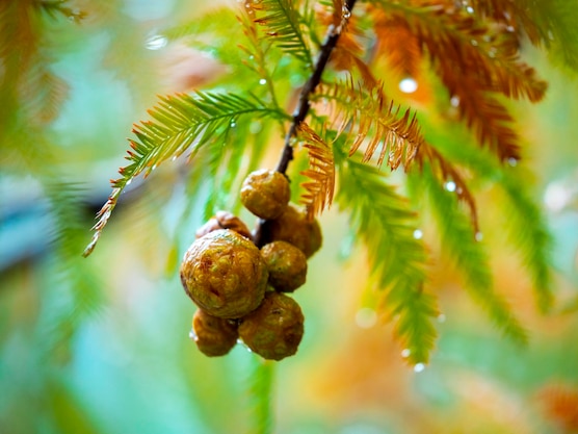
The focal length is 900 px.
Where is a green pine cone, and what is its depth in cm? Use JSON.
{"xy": [273, 327], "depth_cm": 24.4}
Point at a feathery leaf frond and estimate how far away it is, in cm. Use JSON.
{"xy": [391, 254], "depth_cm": 29.9}
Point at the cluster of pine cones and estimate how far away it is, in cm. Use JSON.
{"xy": [251, 274], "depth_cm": 23.6}
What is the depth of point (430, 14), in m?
0.30
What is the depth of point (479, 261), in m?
0.34
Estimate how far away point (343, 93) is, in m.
0.27
